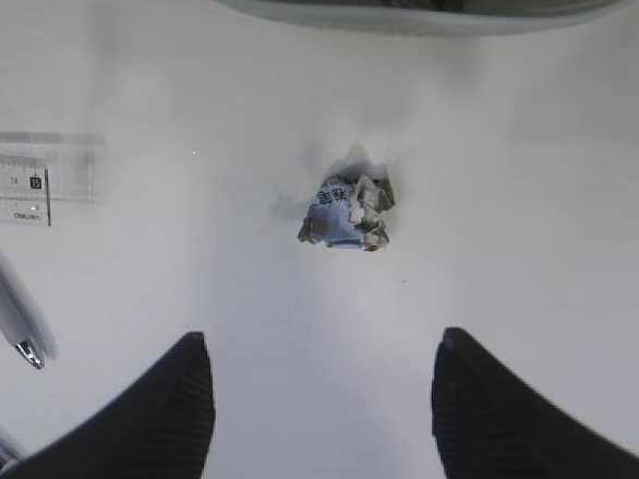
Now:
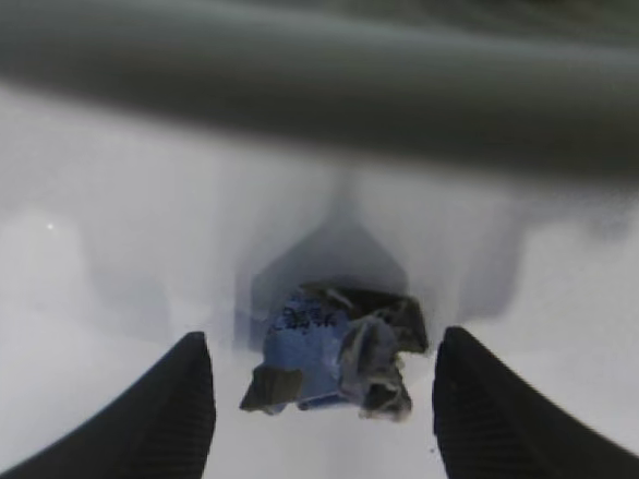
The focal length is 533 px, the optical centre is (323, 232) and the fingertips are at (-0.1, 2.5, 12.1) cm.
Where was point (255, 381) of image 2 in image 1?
[305, 224]
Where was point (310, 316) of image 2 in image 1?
[332, 195]
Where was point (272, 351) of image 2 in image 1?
[312, 214]
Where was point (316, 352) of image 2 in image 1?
[336, 216]
